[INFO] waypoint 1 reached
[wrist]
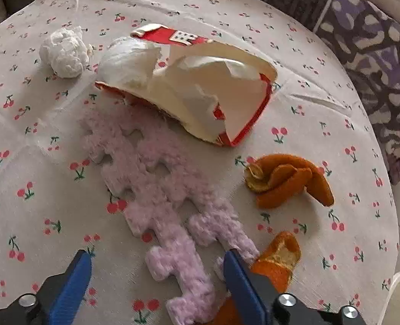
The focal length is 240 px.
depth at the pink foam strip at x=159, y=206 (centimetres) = 13.3
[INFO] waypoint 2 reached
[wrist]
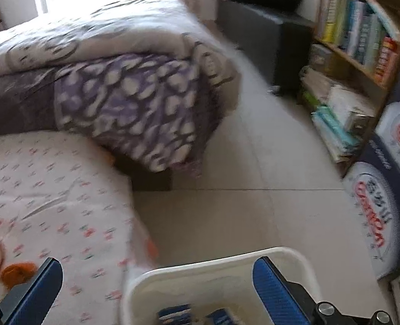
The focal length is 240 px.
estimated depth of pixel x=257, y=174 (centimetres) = 72.1
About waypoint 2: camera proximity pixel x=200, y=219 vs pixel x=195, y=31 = pixel x=195, y=31
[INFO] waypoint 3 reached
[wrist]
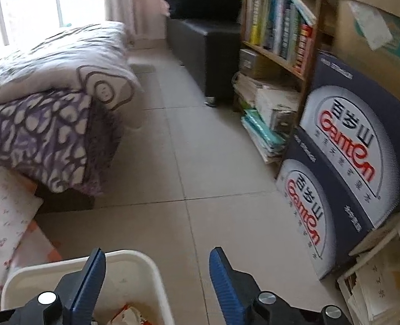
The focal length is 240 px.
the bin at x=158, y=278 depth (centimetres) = 25.5
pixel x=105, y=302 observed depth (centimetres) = 33.9
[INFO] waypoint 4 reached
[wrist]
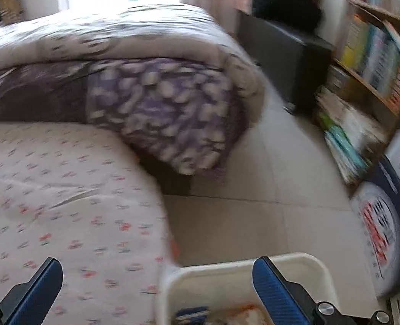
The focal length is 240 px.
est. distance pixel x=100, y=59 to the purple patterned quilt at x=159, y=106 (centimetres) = 18.1
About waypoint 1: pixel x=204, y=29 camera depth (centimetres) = 21.8
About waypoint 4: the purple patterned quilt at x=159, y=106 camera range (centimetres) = 42.7
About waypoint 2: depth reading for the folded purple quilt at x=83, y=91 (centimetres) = 39.5
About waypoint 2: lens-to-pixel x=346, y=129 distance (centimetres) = 68.3
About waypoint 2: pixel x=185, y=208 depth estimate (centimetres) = 61.0
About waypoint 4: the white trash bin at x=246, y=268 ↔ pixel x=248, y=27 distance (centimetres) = 188.5
